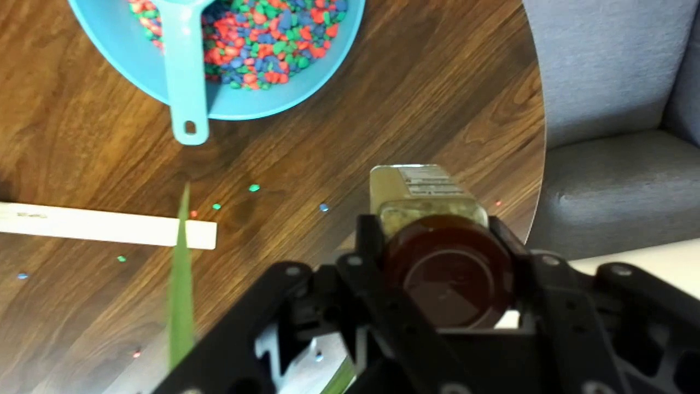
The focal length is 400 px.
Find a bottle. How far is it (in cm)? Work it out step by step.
Position in the image: (445, 259)
Edge pixels: (383, 256), (493, 235)
Size in pixels = √((493 - 383)² + (256 - 235)²) = 112 px
Actual size ≈ 3.6 cm
Depth = focal length · actual size / size in pixels = 400 · 3.6 / 112 = 12.9 cm
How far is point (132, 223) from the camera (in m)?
0.379
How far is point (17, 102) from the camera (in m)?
0.316
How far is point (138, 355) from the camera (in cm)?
47.3
